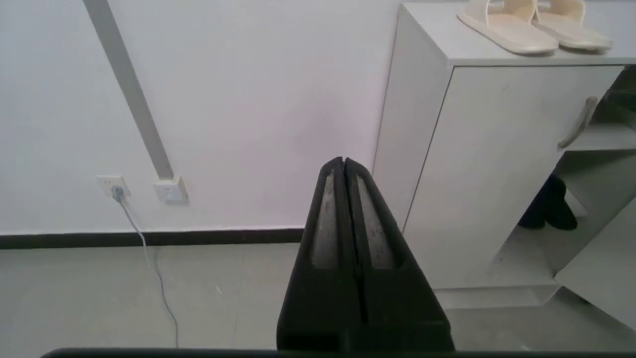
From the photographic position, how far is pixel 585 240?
0.689 metres

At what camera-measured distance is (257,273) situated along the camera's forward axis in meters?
0.913

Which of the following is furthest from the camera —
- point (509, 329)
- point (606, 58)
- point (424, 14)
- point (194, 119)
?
point (509, 329)

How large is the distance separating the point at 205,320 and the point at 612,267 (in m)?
0.941

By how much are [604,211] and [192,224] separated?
0.977m

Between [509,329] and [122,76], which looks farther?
[509,329]

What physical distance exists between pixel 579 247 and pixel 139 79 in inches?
39.22

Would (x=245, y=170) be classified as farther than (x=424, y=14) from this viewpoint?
Yes

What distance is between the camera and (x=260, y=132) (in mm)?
728

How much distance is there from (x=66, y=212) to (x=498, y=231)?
104.9cm

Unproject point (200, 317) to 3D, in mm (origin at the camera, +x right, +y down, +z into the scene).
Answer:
(-295, 344, 834)

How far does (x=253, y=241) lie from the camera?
3.156 feet

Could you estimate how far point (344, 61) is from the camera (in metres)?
0.634

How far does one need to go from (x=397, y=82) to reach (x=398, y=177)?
0.176 metres

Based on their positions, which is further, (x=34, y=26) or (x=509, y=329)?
(x=509, y=329)

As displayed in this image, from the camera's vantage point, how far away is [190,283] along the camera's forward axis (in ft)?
2.918

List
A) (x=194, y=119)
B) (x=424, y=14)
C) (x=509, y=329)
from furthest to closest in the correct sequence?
(x=509, y=329) > (x=194, y=119) > (x=424, y=14)

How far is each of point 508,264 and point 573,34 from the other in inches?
24.03

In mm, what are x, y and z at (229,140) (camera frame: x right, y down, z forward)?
(-195, -100, 737)

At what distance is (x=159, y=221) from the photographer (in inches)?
35.44

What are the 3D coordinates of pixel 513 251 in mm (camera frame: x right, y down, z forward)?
(533, 178, 859)

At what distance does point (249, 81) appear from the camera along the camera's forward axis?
0.649 meters

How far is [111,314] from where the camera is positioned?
32.68 inches
